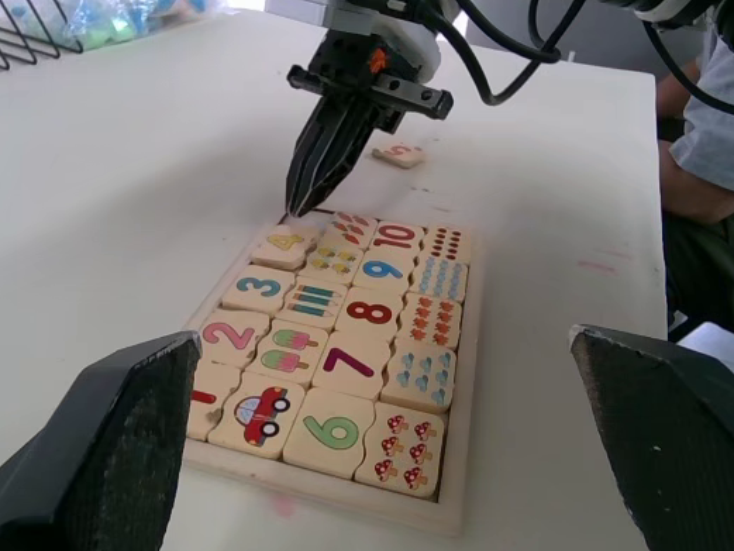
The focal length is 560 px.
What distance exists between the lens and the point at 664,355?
79 mm

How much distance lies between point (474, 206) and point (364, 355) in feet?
0.57

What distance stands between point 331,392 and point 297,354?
0.03 metres

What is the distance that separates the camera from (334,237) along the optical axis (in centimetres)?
31.5

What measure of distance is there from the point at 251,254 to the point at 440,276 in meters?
0.10

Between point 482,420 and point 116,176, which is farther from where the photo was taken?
point 116,176

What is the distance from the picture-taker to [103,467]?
6.0cm

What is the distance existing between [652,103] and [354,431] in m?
0.65

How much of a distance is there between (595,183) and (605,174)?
0.02 m

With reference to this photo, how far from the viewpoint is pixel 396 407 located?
0.21 meters

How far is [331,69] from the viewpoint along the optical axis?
11.36 inches

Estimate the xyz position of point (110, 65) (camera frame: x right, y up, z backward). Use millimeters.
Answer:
(-257, 210, -544)

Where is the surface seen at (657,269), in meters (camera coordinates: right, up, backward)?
(0.168, 0.003, -0.331)

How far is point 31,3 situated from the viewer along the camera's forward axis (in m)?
0.58

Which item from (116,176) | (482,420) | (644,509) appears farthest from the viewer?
(116,176)

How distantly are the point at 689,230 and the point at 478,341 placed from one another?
802 mm

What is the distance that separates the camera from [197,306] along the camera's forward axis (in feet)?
0.84

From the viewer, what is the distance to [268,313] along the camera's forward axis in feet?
0.83

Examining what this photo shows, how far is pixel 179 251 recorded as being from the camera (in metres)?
0.29

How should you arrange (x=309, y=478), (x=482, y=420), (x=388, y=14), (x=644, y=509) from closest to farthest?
(x=644, y=509) → (x=309, y=478) → (x=482, y=420) → (x=388, y=14)

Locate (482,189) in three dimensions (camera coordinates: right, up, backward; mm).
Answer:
(80, 60, -397)

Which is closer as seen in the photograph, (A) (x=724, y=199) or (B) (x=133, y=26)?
(B) (x=133, y=26)

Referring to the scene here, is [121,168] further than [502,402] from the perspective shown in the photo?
Yes
